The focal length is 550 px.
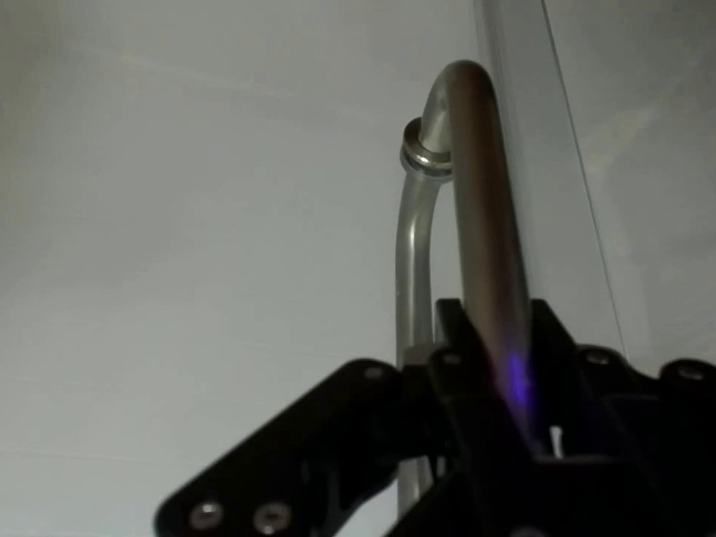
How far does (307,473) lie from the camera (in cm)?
9.4

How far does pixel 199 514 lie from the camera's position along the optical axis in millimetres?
84

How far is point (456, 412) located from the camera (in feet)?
0.322

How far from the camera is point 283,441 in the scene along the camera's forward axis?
0.099 m

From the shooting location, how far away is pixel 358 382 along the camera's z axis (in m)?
0.116

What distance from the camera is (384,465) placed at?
4.79 inches

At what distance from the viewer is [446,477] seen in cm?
9.2
